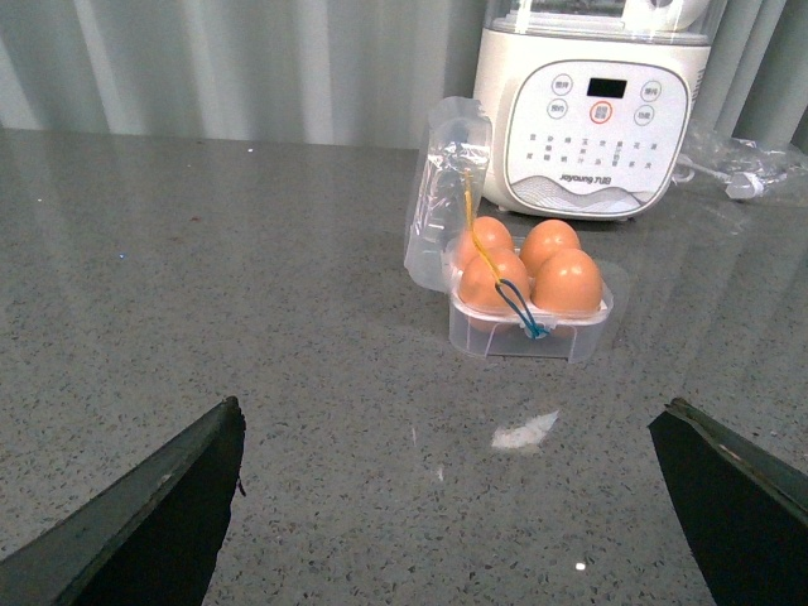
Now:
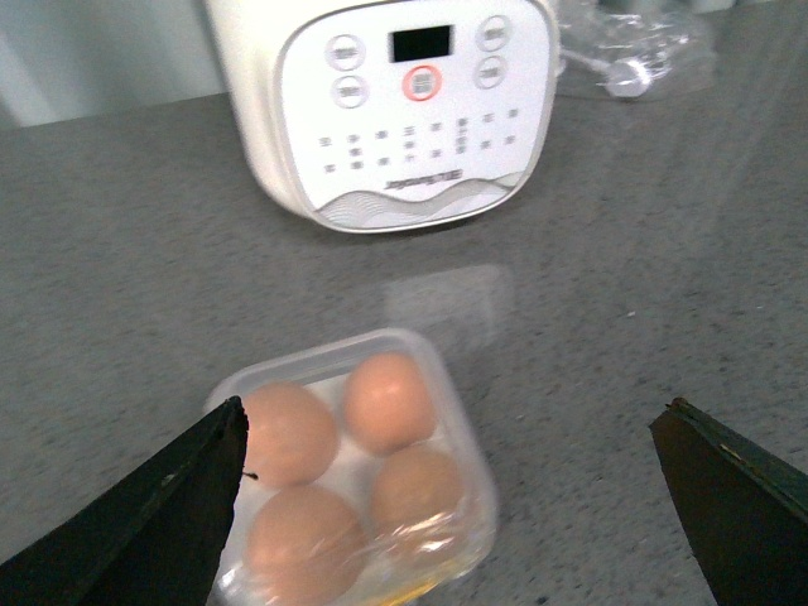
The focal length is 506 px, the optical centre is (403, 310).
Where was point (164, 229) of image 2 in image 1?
[397, 195]
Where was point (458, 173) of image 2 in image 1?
[609, 180]
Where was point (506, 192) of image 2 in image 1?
[638, 205]
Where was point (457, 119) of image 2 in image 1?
[617, 141]
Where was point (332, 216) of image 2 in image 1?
[520, 191]
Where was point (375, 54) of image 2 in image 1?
[578, 89]
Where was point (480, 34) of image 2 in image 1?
[642, 90]
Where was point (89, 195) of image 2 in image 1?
[349, 174]
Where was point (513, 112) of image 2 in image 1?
[653, 146]
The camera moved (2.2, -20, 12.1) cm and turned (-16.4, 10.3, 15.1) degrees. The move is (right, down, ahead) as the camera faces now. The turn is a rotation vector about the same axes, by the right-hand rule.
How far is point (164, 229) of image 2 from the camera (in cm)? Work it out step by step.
In image 1: (397, 195)
Lens distortion: small
Without the rotation = (397, 195) rotated by (16.4, -10.3, -15.1) degrees = (244, 43)
Parallax in y = 43 − 229 = -186 px
Pixels from centre = 43 − 310 = -267 px
Depth = (focal length × move down − pixels from centre × move ahead) / parallax = (506 × (-20) − (-267) × 12.1) / (-186) = (-10120 − (-3230.7)) / (-186) = -6889.3 / (-186) = 37.0 cm
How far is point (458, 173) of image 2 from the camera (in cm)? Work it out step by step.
In image 1: (609, 180)
Lens distortion: small
Without the rotation = (609, 180) rotated by (16.4, -10.3, -15.1) degrees = (467, -23)
Parallax in y = -23 − 173 = -196 px
Pixels from centre = -23 − 310 = -333 px
Depth = (focal length × move down − pixels from centre × move ahead) / parallax = (506 × (-20) − (-333) × 12.1) / (-196) = (-10120 − (-4029.3)) / (-196) = -6090.7 / (-196) = 31.1 cm
